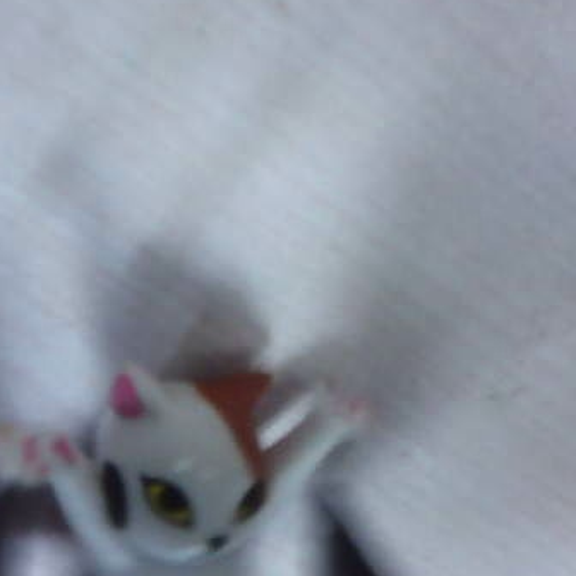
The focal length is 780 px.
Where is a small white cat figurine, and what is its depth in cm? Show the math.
Position in the image: (177, 486)
Edges: (150, 374), (230, 547)
Size in pixels = √((230 − 150)² + (547 − 374)²) = 191 px
True size ≈ 2.0 cm
Depth = focal length × true size ÷ size in pixels = 780 × 2.0 ÷ 191 = 8.2 cm
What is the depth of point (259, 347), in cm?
9.6
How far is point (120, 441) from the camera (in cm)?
8.2
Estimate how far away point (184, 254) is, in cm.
9.0
